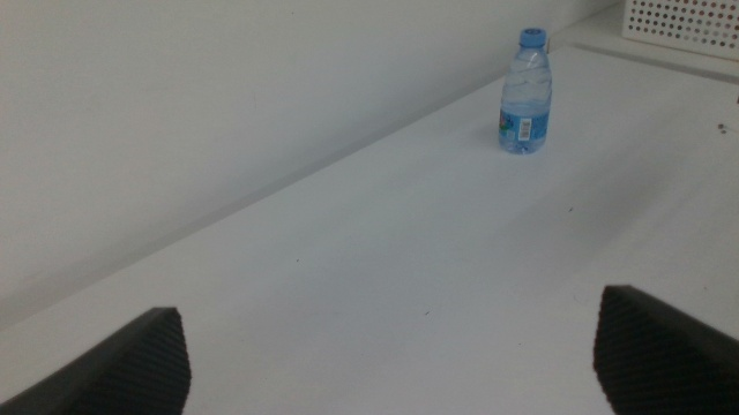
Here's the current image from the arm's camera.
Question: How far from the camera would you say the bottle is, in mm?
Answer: approximately 692 mm

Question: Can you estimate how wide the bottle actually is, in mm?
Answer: approximately 61 mm

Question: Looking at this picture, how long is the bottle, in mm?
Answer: approximately 166 mm

